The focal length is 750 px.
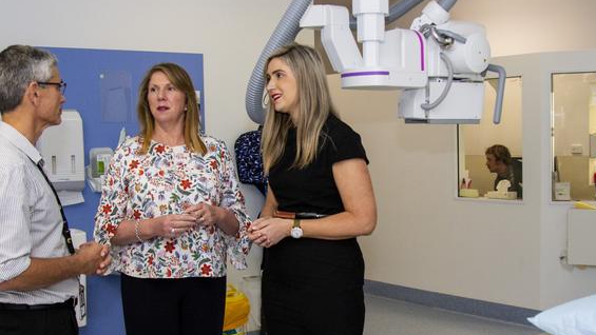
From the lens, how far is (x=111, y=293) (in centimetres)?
418

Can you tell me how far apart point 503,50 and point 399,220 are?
230 cm

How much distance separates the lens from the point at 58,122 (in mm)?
2385

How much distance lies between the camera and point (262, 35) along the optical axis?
15.5 ft

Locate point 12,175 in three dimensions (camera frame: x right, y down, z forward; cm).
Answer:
(-80, 2, 211)

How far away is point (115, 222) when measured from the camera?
2797mm

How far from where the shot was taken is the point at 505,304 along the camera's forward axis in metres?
5.53

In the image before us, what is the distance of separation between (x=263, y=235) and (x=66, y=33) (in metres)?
2.18

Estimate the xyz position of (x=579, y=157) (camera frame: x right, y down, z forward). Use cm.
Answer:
(201, -7, 531)

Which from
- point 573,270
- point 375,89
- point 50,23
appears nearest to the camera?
point 375,89

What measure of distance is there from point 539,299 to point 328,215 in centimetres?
335

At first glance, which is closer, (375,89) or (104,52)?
(375,89)

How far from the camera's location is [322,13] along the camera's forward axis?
84.6 inches

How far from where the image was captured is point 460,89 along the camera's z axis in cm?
215

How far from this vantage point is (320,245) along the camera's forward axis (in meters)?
2.45

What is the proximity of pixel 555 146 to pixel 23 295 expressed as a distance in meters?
4.12

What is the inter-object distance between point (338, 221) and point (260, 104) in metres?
0.78

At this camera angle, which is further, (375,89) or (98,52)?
(98,52)

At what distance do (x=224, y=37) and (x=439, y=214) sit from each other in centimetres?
239

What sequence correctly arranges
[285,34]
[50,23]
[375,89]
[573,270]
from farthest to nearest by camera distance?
[573,270]
[50,23]
[285,34]
[375,89]

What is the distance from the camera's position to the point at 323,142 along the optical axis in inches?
95.9

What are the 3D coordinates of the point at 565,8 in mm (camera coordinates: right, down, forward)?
(2461, -1458, 6845)

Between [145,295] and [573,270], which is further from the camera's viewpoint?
[573,270]
